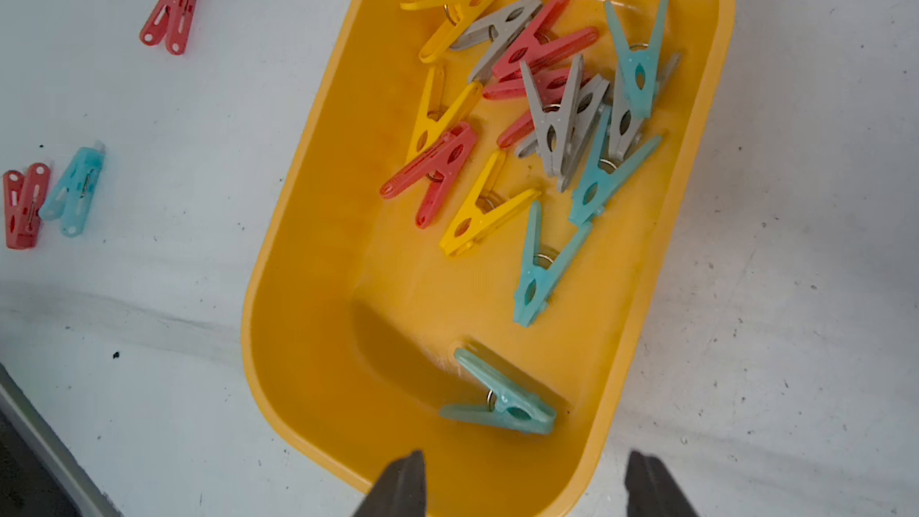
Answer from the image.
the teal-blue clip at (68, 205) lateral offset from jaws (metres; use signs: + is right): -0.312
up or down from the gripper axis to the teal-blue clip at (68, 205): down
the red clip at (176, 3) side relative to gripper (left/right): left
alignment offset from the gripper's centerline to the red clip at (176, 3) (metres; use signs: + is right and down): -0.242, -0.033
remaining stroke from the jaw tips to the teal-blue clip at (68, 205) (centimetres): 24.6
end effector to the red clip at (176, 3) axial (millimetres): 306
